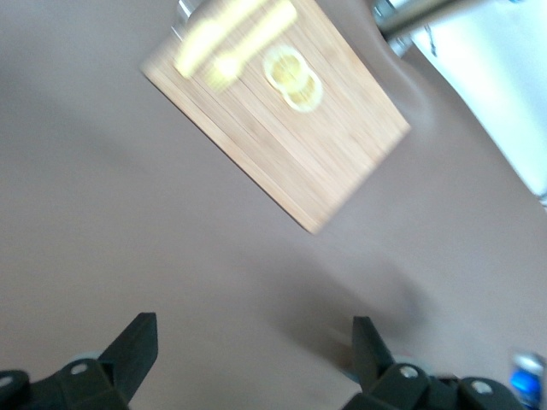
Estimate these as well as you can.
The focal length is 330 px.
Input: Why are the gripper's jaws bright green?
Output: They are not green; they are black.
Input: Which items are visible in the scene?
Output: A wooden board, pale yellow utensils, two round yellow slices, black gripper jaws and a metal tube.
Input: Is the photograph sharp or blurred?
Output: Somewhat blurred.
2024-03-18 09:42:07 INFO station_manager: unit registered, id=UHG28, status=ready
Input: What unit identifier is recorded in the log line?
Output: UHG28
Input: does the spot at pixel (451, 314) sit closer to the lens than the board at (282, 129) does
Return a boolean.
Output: False
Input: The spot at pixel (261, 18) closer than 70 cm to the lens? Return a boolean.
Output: True
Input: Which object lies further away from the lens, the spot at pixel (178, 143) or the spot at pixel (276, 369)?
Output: spot at pixel (276, 369)
